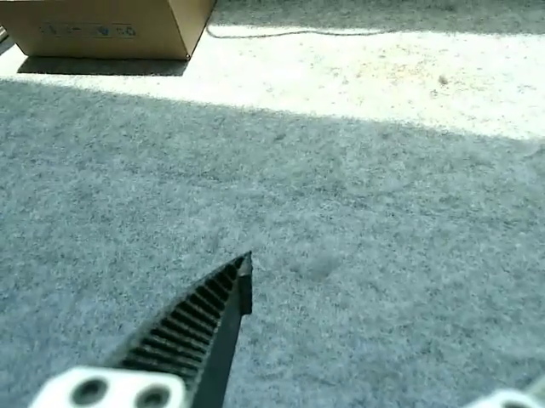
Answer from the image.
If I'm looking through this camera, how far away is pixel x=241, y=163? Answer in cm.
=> 23.3 centimeters
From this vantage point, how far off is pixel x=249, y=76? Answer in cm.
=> 27.6 centimeters
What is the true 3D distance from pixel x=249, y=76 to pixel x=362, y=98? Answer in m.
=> 0.082 meters
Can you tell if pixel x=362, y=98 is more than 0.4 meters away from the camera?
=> Nope
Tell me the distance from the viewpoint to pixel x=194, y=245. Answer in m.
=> 0.206 meters
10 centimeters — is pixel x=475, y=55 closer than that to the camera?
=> Nope
